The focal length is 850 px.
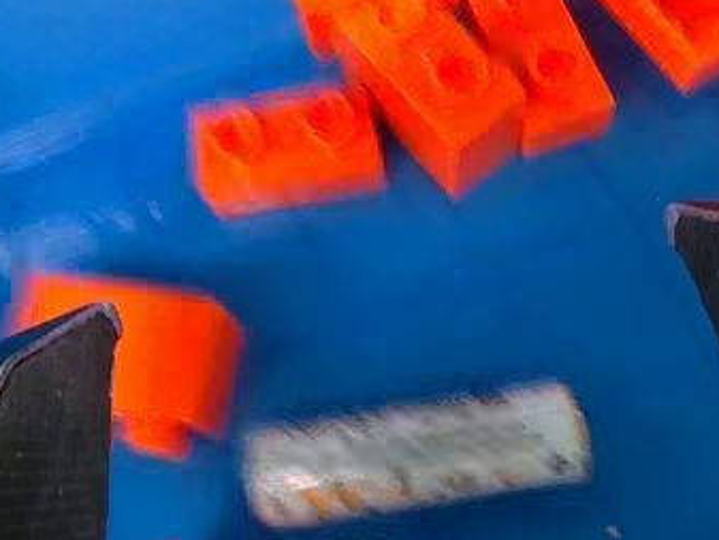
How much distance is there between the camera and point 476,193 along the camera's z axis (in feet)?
0.50

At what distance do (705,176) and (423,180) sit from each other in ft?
0.17

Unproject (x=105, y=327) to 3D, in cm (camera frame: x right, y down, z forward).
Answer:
(-3.1, 0.7, 10.2)

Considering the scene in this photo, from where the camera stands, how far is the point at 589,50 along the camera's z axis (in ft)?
0.53

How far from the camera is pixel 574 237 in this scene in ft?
0.49

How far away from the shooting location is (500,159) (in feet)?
0.50

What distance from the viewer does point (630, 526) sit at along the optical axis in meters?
0.13

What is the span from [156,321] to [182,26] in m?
0.06

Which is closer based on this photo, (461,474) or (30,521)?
(30,521)

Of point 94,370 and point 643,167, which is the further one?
point 643,167

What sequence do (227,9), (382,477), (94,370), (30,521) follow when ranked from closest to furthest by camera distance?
(30,521) → (94,370) → (382,477) → (227,9)

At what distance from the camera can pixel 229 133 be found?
0.15m

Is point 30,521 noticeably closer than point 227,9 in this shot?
Yes

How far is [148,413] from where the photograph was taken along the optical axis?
131 millimetres

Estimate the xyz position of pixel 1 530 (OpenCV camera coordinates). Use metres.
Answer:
(-0.030, 0.022, 0.069)

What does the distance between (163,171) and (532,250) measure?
0.230 ft

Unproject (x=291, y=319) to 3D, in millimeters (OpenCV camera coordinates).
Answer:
(-12, 8, 146)

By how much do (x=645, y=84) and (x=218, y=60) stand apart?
8.2 cm

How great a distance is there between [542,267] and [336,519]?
0.181ft

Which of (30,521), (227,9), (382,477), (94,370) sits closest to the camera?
(30,521)

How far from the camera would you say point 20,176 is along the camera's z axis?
164 mm

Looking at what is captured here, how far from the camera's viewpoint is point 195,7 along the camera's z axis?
6.09 inches

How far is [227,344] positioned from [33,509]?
67 mm
